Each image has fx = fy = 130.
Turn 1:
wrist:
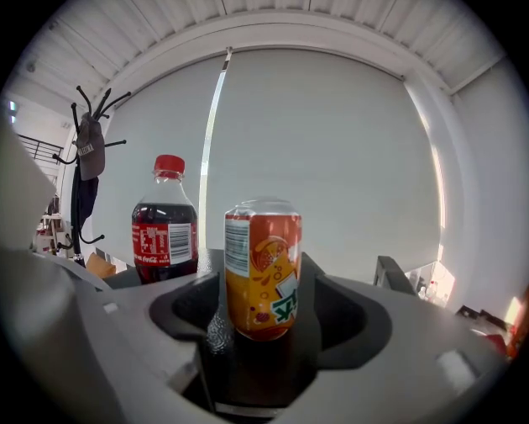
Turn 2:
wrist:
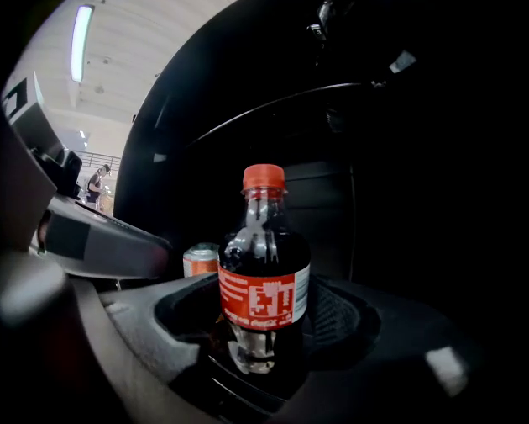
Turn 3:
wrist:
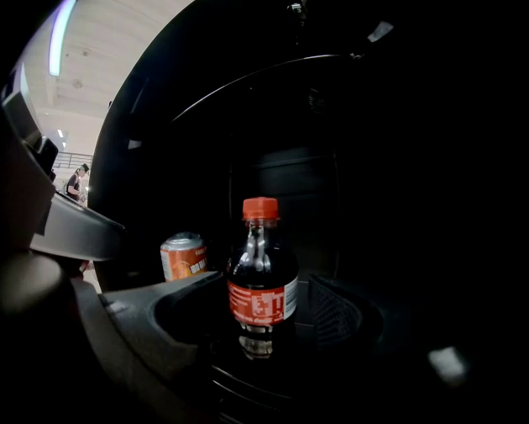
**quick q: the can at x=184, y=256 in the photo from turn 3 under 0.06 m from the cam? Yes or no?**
No.

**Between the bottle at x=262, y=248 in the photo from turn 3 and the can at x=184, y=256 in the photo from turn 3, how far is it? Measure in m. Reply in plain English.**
The segment joining the can at x=184, y=256 in the photo from turn 3 and the bottle at x=262, y=248 in the photo from turn 3 has a length of 0.11 m.

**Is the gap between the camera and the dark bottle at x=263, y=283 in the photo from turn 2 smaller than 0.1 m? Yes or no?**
Yes.

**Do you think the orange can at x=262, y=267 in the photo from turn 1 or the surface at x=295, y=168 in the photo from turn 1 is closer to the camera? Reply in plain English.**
Between the orange can at x=262, y=267 in the photo from turn 1 and the surface at x=295, y=168 in the photo from turn 1, the lens is nearest to the orange can at x=262, y=267 in the photo from turn 1.

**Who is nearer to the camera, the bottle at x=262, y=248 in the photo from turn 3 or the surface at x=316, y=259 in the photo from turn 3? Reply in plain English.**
Of the bottle at x=262, y=248 in the photo from turn 3 and the surface at x=316, y=259 in the photo from turn 3, the lower depth value goes to the bottle at x=262, y=248 in the photo from turn 3.

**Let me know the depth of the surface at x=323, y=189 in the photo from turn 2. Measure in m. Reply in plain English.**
The surface at x=323, y=189 in the photo from turn 2 has a depth from the camera of 0.28 m.

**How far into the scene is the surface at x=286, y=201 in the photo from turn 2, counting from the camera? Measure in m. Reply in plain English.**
The scene depth at the surface at x=286, y=201 in the photo from turn 2 is 0.33 m.

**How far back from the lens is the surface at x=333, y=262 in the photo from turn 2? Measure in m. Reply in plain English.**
The estimated depth of the surface at x=333, y=262 in the photo from turn 2 from the camera is 0.26 m.

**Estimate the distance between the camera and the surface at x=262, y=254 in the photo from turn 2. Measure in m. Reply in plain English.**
The photo places the surface at x=262, y=254 in the photo from turn 2 at a depth of 0.06 m.

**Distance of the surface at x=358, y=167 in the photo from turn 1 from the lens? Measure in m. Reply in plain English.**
The surface at x=358, y=167 in the photo from turn 1 lies at roughly 0.56 m from the camera.

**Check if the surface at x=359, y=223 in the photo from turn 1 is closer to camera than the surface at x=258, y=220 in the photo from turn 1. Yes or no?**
No.

